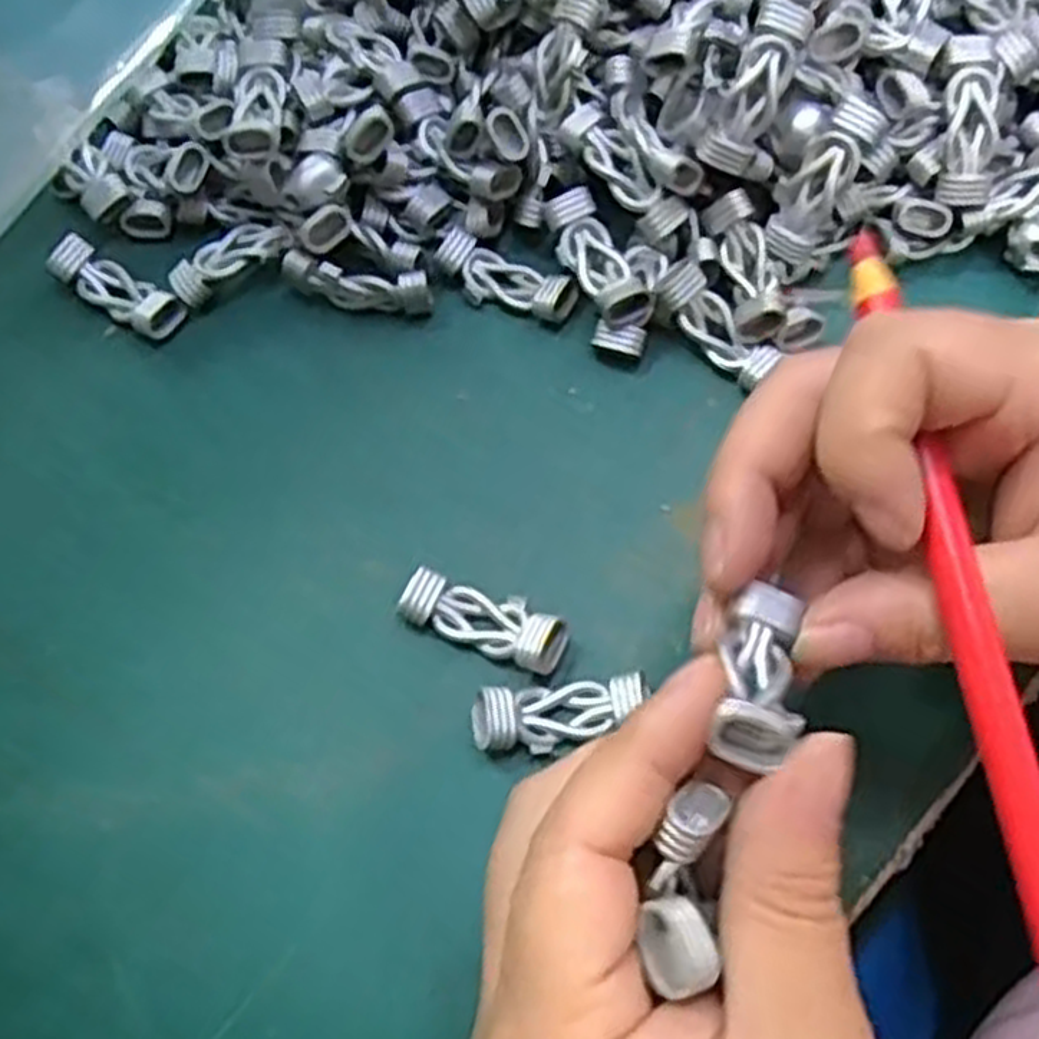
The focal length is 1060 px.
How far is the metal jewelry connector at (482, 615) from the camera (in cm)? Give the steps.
Opposite edges: (401, 593), (566, 649)
True size ~ 4.6 cm
Apparent size = sqrt((566 - 401)**2 + (649 - 593)**2) = 174 px
Distance = focal length * true size / apparent size = 1060 * 4.6 / 174 = 28.0 cm
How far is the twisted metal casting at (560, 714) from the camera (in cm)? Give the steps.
Opposite edges: (470, 714), (649, 695)
True size ~ 4.6 cm
Apparent size = sqrt((649 - 470)**2 + (714 - 695)**2) = 180 px
Distance = focal length * true size / apparent size = 1060 * 4.6 / 180 = 27.1 cm
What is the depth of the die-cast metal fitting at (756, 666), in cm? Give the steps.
Opposite edges: (774, 585), (753, 774)
True size ~ 3.6 cm
Apparent size = sqrt((774 - 753)**2 + (774 - 585)**2) = 190 px
Distance = focal length * true size / apparent size = 1060 * 3.6 / 190 = 20.1 cm
